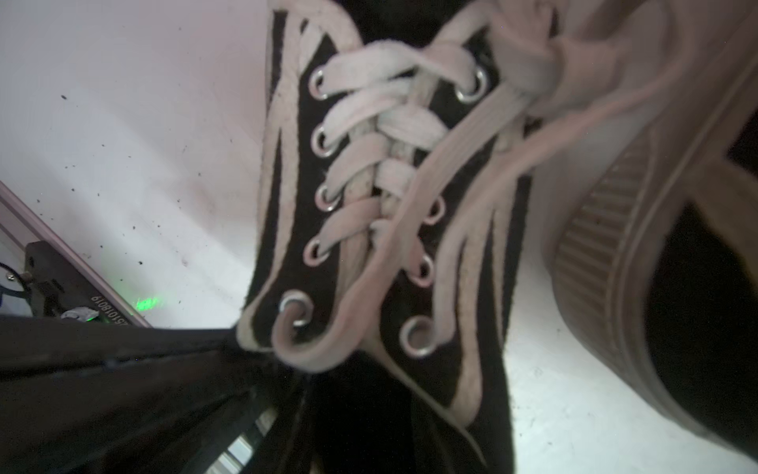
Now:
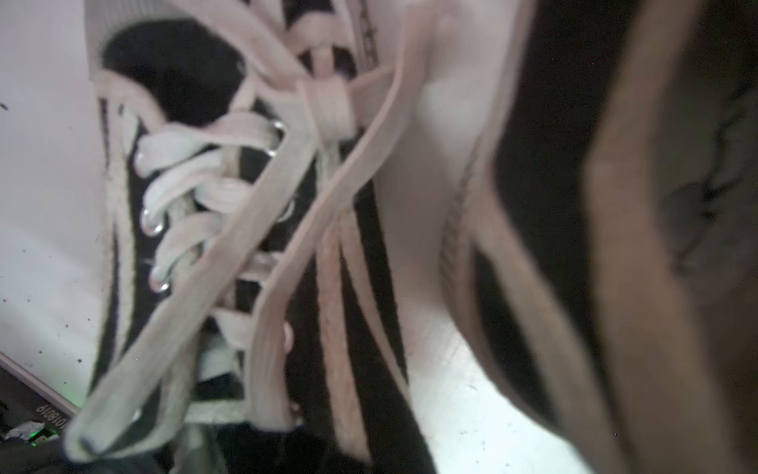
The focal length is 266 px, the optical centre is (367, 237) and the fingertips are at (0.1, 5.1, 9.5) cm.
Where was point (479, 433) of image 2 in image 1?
[530, 410]
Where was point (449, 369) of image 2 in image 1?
[513, 346]
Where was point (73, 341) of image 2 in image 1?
[137, 243]
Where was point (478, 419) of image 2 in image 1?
[534, 398]
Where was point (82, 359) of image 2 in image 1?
[143, 262]
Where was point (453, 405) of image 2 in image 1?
[514, 381]
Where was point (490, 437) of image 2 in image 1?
[541, 416]
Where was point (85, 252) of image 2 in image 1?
[175, 159]
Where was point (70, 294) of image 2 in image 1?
[148, 196]
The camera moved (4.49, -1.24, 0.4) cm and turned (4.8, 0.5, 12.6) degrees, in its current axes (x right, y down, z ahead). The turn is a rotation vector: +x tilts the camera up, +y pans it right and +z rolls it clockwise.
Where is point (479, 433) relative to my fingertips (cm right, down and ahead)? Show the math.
Same point in image 1: (530, 410)
Lens distortion: small
Without the rotation = (530, 410) rotated by (-4.8, -0.5, -12.6) degrees = (573, 400)
Shift in x = 573 - 479 = 94 px
Pixels from centre = 573 - 367 = 206 px
Depth = (focal length * move right - pixels from centre * move ahead) / shift = (266 * 4.49 - 206 * 0.4) / 94 = (1194.34 - 82.4) / 94 = 1111.94 / 94 = 11.8 cm
Right of the camera: about 5.0 cm
Down from the camera: about 8.2 cm
From the fingertips = (right, down, depth) - fingertips = (5.0, 8.2, 11.8) - (0.1, 5.1, 9.5) = (4.9, 3.1, 2.3) cm
Between the fingers? no
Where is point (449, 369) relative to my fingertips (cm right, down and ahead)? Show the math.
Same point in image 1: (513, 346)
Lens distortion: small
Without the rotation = (513, 346) rotated by (-4.8, -0.5, -12.6) degrees = (538, 336)
Shift in x = 538 - 449 = 89 px
Pixels from centre = 538 - 367 = 171 px
Depth = (focal length * move right - pixels from centre * move ahead) / shift = (266 * 4.49 - 171 * 0.4) / 89 = (1194.34 - 68.4) / 89 = 1125.94 / 89 = 12.7 cm
Right of the camera: about 3.9 cm
Down from the camera: about 5.8 cm
From the fingertips = (right, down, depth) - fingertips = (3.9, 5.8, 12.7) - (0.1, 5.1, 9.5) = (3.8, 0.7, 3.2) cm
Between the fingers? no
